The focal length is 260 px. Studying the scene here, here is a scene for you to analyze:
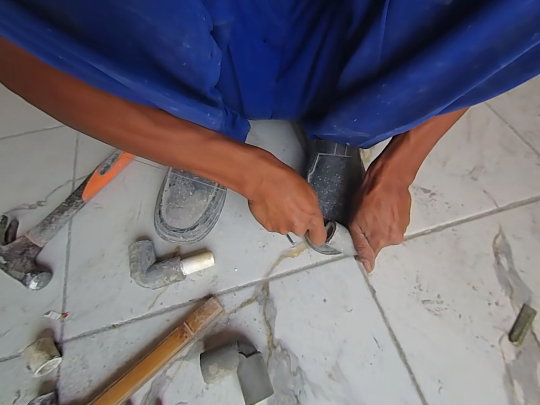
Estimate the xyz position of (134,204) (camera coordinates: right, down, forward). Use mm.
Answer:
(-220, 3, 426)

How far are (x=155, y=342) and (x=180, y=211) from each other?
6.61 inches

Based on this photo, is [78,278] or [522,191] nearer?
[78,278]

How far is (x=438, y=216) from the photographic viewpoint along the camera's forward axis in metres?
0.415

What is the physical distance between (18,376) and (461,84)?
523 millimetres

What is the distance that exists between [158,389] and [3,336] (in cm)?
21.6

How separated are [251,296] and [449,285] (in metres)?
0.272

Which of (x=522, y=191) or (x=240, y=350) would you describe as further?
(x=522, y=191)

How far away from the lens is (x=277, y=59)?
0.932 ft

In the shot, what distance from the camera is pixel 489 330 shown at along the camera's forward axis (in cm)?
33.4

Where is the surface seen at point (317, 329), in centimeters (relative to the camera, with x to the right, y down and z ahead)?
(6.1, 16.2, 33.6)

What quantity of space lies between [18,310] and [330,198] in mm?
449

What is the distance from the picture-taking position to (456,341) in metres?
0.329

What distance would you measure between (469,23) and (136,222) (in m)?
0.435

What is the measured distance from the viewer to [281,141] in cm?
48.7

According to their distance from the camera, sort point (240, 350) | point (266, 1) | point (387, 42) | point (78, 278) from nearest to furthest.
point (387, 42)
point (266, 1)
point (240, 350)
point (78, 278)

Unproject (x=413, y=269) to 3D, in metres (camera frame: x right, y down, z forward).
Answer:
(0.207, 0.096, 0.377)

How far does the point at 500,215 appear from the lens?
1.377ft

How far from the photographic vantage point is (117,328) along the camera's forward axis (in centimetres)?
33.8

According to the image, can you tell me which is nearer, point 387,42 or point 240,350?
point 387,42

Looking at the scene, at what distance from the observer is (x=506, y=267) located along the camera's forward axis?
14.74 inches

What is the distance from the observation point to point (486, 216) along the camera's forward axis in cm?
41.7

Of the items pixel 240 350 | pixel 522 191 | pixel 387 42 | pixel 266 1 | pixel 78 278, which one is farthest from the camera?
pixel 522 191
